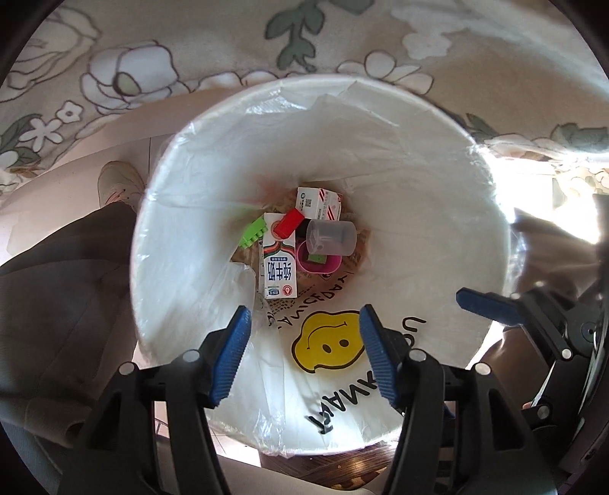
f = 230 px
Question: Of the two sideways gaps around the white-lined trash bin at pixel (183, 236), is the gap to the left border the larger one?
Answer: No.

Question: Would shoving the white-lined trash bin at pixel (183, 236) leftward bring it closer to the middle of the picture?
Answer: No.

